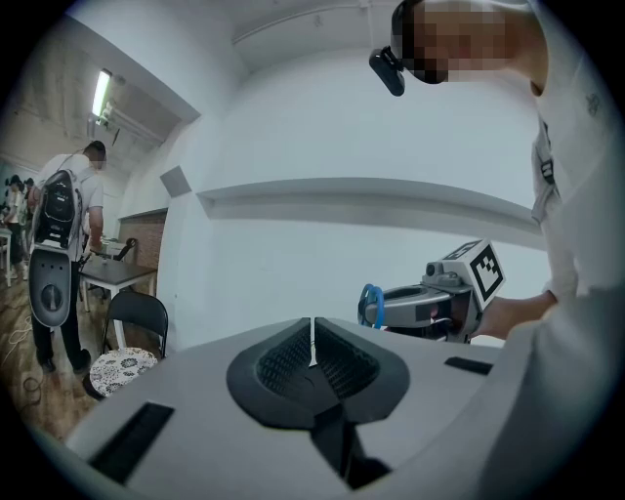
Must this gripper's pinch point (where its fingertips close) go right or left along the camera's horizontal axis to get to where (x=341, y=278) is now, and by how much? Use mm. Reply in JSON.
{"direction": "right", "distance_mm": 127}

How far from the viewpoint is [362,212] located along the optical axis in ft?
2.207

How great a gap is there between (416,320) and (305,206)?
2.336 feet

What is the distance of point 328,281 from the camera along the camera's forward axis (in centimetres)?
68.4

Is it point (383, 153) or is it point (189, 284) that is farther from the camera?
point (189, 284)

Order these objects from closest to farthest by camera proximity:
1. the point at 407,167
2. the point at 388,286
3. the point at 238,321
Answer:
the point at 407,167 → the point at 388,286 → the point at 238,321

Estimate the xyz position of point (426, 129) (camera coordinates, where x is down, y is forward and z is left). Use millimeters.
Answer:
(-559, 472, -534)

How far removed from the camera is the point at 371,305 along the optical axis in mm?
159

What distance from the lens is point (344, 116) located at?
23.30 inches

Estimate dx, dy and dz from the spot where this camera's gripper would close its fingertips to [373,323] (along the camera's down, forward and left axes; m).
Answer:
(0.034, 0.042, -0.063)

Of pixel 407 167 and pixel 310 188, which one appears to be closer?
pixel 407 167

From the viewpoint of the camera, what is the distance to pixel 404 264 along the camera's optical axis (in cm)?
59.6

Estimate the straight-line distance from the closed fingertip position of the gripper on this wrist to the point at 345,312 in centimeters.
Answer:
60.9

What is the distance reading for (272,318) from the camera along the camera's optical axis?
2.441 feet

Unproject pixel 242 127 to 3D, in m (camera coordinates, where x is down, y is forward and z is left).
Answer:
(-0.846, 0.800, 0.485)

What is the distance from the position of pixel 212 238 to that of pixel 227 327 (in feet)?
2.049

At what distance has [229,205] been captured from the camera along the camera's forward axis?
0.924m

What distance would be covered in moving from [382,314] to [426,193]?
0.661 meters

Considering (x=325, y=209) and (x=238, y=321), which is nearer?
(x=325, y=209)

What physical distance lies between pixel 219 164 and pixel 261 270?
749 mm

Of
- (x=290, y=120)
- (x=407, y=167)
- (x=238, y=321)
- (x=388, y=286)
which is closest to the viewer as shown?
(x=407, y=167)

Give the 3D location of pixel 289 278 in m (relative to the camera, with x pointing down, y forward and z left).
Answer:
(0.156, 0.740, 0.116)

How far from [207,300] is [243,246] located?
1.701 ft

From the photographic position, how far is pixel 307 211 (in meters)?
0.754

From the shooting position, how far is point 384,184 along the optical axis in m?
0.548

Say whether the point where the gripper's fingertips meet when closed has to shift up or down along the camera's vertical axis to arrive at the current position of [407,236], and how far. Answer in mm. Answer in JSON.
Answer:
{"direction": "up", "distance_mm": 106}

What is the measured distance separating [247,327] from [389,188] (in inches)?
41.52
